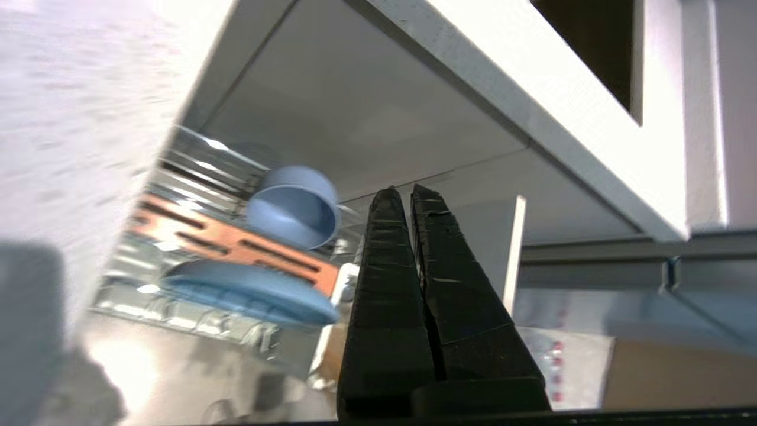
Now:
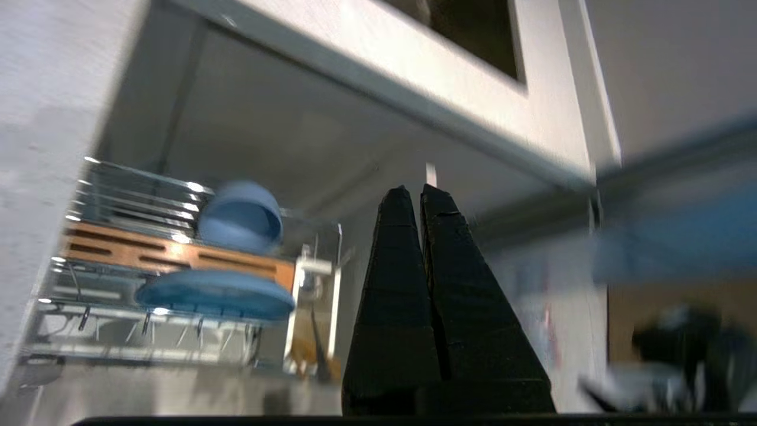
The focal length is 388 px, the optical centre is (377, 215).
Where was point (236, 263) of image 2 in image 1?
[278, 257]
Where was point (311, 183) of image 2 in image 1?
[367, 174]
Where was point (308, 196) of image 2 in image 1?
[357, 186]
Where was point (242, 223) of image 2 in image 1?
[292, 210]
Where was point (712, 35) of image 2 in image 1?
out of view
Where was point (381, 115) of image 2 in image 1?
[481, 123]
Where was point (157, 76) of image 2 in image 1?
[236, 25]
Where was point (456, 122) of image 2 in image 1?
[566, 149]
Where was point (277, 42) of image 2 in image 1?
[396, 14]
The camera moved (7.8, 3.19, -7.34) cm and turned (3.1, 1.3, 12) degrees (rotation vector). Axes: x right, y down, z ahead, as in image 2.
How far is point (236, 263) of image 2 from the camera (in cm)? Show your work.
In image 1: (278, 257)
Lens distortion: small
Without the rotation = (278, 257) rotated by (-3.1, -1.3, -12) degrees = (281, 299)
Shift in x = 281 - 236 = 45 px
Pixels from centre = 281 - 377 = -96 px
Depth = (focal length × move right - pixels from centre × move ahead) / shift = (388 × 7.8 - (-96) × (-7.34)) / 45 = (3026.4 - 704.64) / 45 = 2321.76 / 45 = 51.6 cm
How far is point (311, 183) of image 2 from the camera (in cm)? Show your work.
In image 1: (367, 174)
Lens distortion: small
Without the rotation = (367, 174) rotated by (-3.1, -1.3, -12) degrees = (352, 199)
Shift in x = 352 - 311 = 41 px
Pixels from centre = 352 - 377 = -25 px
Depth = (focal length × move right - pixels from centre × move ahead) / shift = (388 × 7.8 - (-25) × (-7.34)) / 41 = (3026.4 - 183.5) / 41 = 2842.9 / 41 = 69.3 cm
